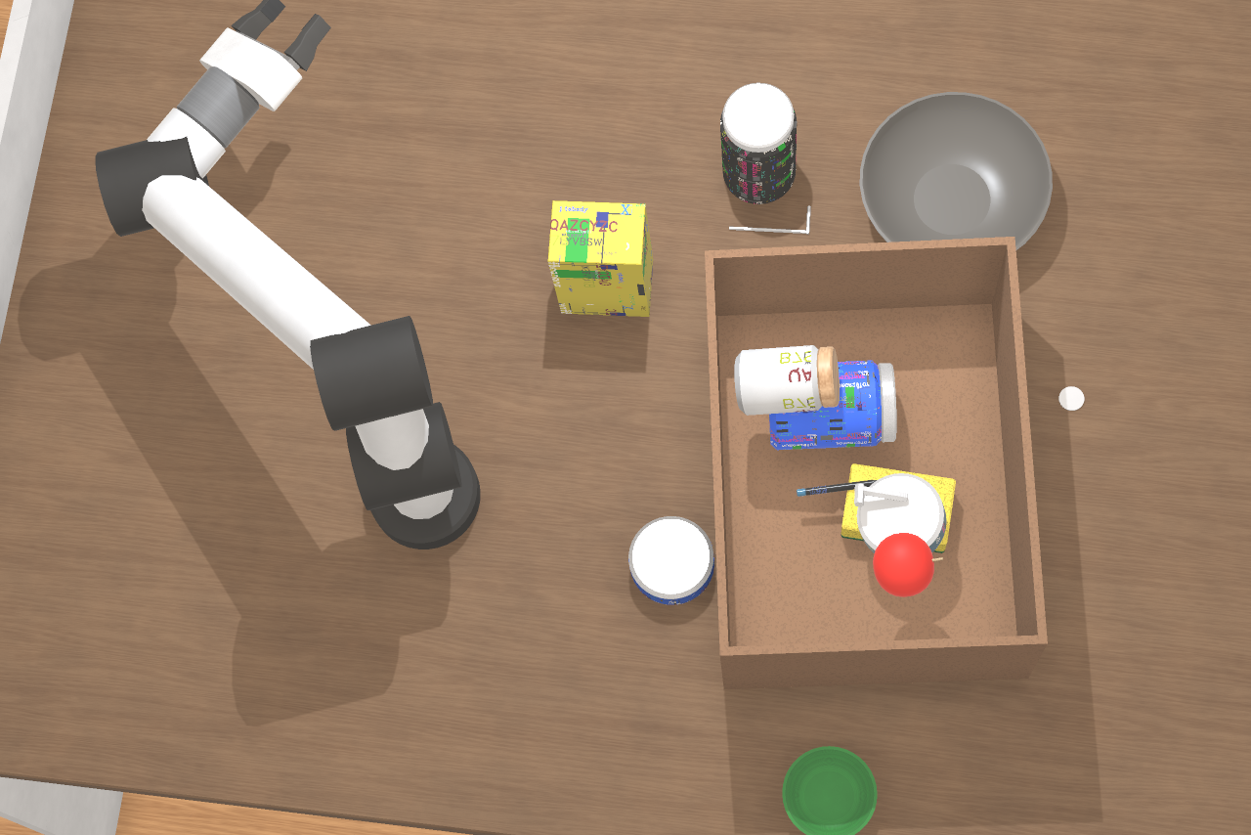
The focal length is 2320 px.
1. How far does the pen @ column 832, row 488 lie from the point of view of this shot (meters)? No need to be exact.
2.3 m
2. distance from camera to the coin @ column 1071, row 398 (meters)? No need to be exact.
2.4 m
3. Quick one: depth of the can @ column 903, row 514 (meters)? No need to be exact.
2.3 m
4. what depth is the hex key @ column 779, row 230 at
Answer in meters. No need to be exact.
2.4 m
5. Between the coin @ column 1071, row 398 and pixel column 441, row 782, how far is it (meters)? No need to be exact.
0.7 m
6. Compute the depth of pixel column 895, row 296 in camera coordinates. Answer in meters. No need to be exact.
2.4 m
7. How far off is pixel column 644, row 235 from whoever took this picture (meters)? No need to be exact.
2.3 m
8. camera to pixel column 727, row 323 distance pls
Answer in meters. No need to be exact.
2.4 m
